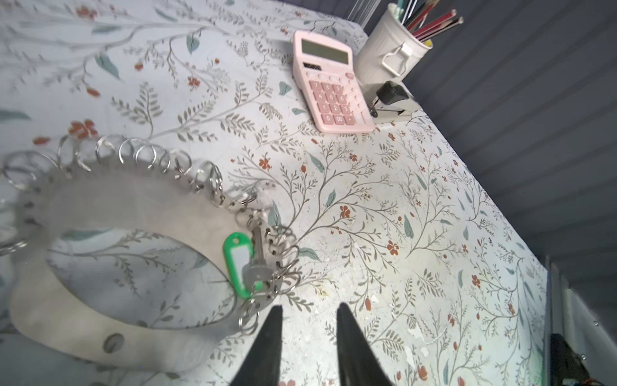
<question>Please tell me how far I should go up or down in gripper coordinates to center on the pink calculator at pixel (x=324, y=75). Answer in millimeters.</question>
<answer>Up: 89 mm.</answer>
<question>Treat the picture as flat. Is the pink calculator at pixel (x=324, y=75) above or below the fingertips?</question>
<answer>Above.</answer>
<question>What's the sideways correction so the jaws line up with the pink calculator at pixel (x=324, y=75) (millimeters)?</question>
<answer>Right: 28 mm.</answer>
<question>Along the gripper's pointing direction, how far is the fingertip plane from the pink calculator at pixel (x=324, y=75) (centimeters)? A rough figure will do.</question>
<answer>30 cm.</answer>
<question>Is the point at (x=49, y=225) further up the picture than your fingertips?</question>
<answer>Yes.</answer>
